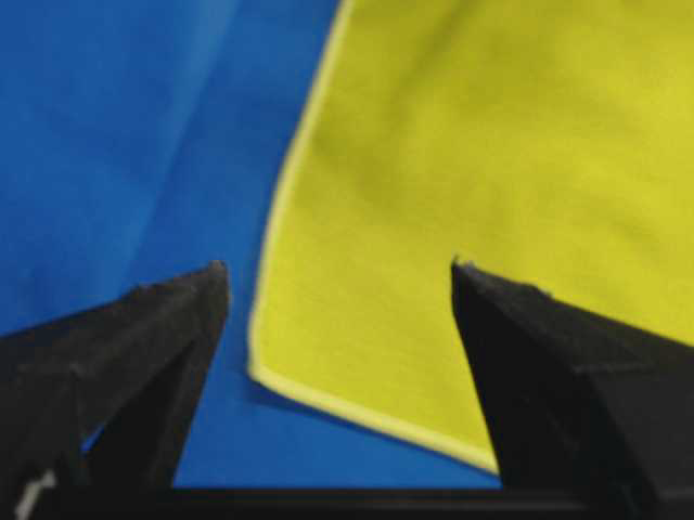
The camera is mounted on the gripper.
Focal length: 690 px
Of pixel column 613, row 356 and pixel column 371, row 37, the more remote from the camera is pixel column 371, row 37.
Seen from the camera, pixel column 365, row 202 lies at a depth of 0.294 metres.
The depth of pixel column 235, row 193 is 0.295 metres.
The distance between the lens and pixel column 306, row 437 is 0.258 metres.
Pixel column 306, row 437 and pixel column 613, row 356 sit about 0.175 metres from each other.
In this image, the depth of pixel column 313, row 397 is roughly 0.264 metres.
